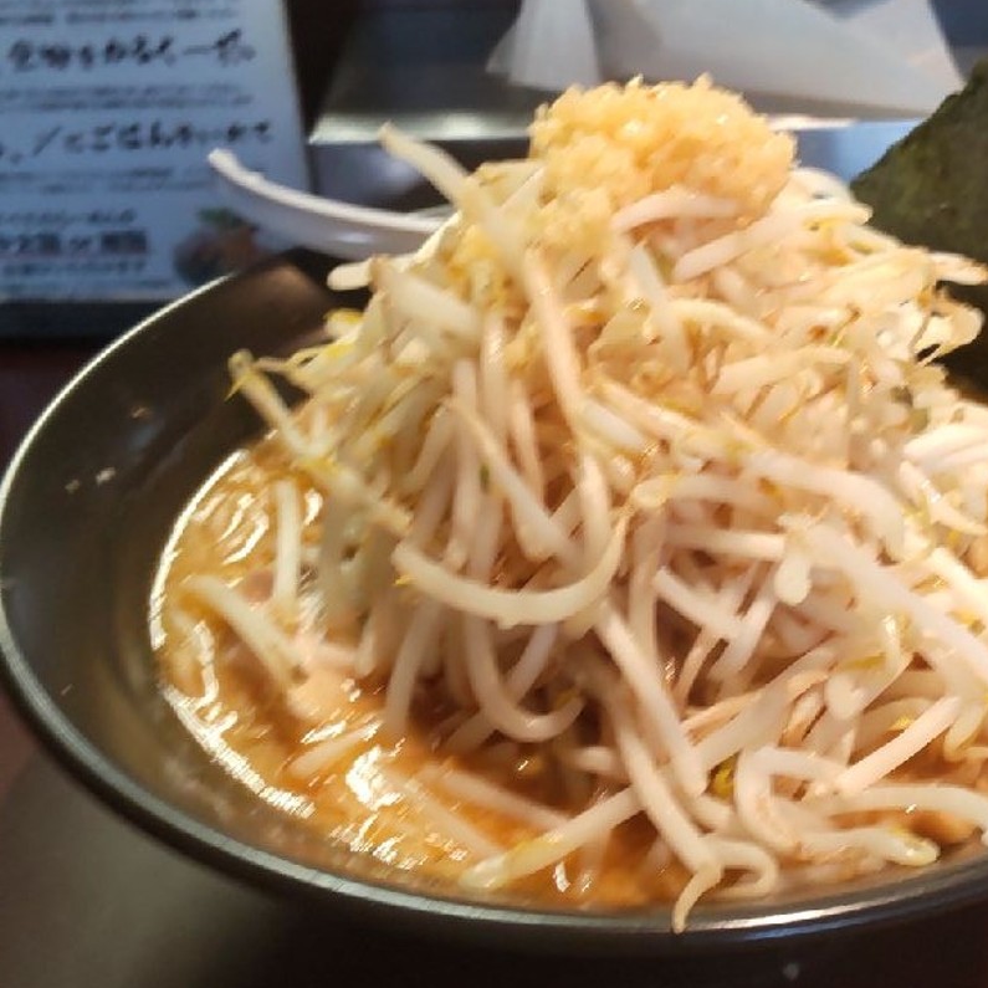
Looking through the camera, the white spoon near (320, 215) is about 506 mm away.
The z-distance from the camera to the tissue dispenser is 589 mm.
